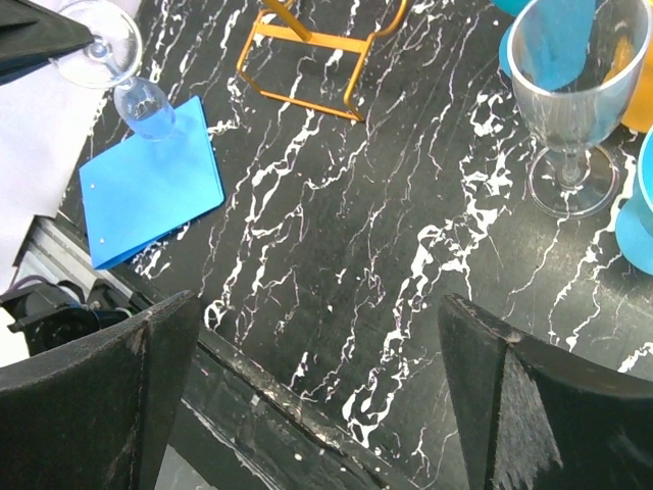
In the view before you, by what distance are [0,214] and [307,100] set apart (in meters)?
0.523

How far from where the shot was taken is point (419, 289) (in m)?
0.409

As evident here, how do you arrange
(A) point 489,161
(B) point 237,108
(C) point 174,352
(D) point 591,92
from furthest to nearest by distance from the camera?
1. (B) point 237,108
2. (A) point 489,161
3. (D) point 591,92
4. (C) point 174,352

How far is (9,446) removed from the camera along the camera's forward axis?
0.211 feet

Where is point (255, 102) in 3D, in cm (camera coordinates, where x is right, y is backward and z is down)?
(-8.5, -53.9, -17.2)

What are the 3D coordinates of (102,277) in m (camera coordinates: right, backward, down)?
(-0.317, -0.633, 0.046)

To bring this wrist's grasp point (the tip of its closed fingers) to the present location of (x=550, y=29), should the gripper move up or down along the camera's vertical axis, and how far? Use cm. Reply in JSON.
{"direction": "up", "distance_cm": 11.8}

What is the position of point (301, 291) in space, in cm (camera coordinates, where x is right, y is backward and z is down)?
(-2.6, -47.1, 4.9)

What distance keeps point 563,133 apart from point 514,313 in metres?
0.196

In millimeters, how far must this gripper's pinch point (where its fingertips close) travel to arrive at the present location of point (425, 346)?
276

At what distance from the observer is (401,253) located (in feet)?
1.386

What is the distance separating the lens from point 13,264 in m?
0.735

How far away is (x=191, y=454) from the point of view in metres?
0.510

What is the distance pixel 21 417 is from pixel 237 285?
45.1 centimetres

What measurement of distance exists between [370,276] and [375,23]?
270mm

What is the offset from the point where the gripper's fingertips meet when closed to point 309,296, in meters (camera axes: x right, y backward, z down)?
(-0.014, -0.316, 0.035)

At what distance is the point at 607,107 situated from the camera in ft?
0.621

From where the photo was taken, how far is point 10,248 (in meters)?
0.720

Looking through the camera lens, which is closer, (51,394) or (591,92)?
(51,394)

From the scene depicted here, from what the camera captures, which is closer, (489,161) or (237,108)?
(489,161)

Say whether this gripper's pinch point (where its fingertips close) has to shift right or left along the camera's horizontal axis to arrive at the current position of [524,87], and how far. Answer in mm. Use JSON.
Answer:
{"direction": "right", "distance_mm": 89}

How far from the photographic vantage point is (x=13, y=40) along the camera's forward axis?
0.319 metres

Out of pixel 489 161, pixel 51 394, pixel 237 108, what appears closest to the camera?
pixel 51 394

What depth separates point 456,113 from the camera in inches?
16.36

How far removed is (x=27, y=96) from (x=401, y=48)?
538 mm

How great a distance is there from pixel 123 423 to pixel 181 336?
0.039 metres

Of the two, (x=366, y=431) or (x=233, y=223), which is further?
(x=233, y=223)
